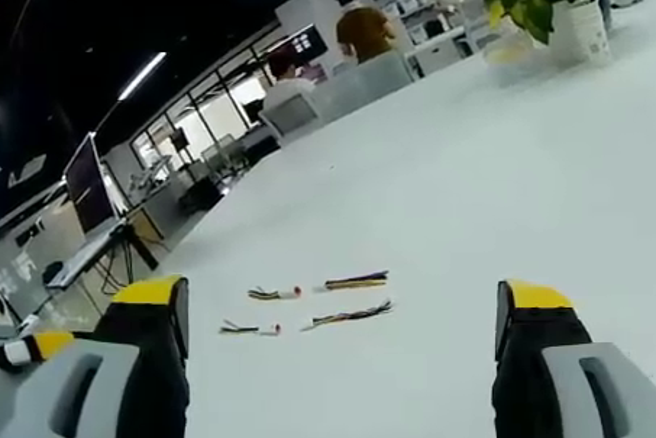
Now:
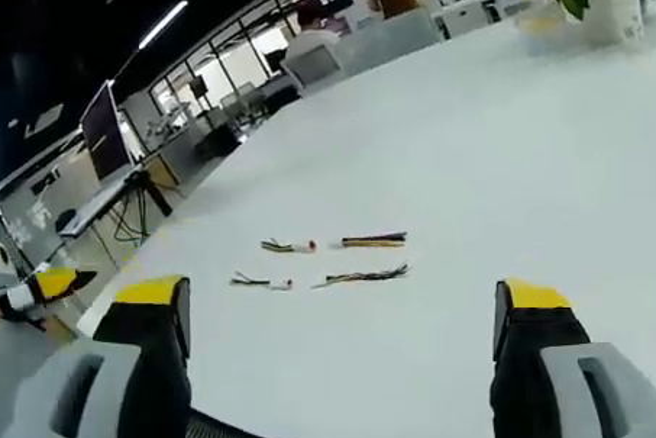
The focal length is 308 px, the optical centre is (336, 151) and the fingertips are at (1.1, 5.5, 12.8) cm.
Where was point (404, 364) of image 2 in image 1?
[395, 395]
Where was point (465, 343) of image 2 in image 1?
[452, 369]
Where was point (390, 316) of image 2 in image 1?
[377, 351]
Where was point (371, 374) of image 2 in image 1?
[363, 407]
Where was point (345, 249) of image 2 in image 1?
[329, 291]
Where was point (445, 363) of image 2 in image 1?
[434, 390]
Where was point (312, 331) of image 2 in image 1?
[302, 371]
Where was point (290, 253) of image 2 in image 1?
[276, 299]
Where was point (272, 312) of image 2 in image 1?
[263, 356]
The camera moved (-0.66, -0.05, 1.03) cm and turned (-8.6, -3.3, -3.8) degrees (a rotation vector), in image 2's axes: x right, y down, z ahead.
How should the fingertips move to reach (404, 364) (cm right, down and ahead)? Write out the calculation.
Match in image 1: (395, 395)
Lens distortion: too large to triangulate
Depth by eye ≈ 16.1 cm
Right of the camera ≈ 4.4 cm
Down from the camera ≈ 13.8 cm
From the fingertips = (right, down, depth) - fingertips = (4.4, 13.8, 16.1) - (1.1, 5.5, 12.8) = (3.3, 8.3, 3.3) cm
Between the fingers? no
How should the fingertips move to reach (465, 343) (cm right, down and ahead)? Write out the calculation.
Match in image 1: (452, 369)
Lens distortion: too large to triangulate
Depth by eye ≈ 15.4 cm
Right of the camera ≈ 8.2 cm
Down from the camera ≈ 12.1 cm
From the fingertips = (right, down, depth) - fingertips = (8.2, 12.1, 15.4) - (1.1, 5.5, 12.8) = (7.1, 6.6, 2.6) cm
Between the fingers? no
